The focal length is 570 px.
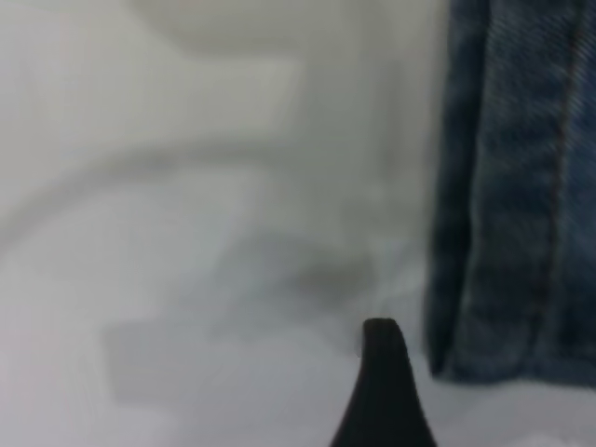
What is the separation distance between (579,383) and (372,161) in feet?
0.240

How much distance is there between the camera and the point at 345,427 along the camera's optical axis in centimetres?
8.5

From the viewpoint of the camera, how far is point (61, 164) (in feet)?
0.392

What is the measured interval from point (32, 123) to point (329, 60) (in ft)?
0.202

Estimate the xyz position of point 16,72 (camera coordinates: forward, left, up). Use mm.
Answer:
(115, 57, 31)

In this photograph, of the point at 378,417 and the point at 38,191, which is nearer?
the point at 378,417

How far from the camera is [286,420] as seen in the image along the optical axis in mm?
138

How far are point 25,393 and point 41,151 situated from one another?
59mm

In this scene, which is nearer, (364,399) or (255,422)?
(364,399)

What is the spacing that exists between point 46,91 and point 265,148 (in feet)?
0.148

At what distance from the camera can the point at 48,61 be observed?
114 millimetres

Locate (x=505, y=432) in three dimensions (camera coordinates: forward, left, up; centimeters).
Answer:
(14.1, -4.9, -5.0)

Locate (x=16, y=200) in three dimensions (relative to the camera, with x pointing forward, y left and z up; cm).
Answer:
(12.2, 6.1, 0.6)

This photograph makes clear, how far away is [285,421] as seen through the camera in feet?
0.452

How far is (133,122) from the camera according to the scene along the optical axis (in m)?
0.117

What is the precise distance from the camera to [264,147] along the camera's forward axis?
0.118 metres

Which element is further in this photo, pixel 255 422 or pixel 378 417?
pixel 255 422

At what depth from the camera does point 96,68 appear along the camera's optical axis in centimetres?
11.4

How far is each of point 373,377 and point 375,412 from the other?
11 mm

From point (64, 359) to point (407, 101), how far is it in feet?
0.316

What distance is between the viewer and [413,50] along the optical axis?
11.3 cm
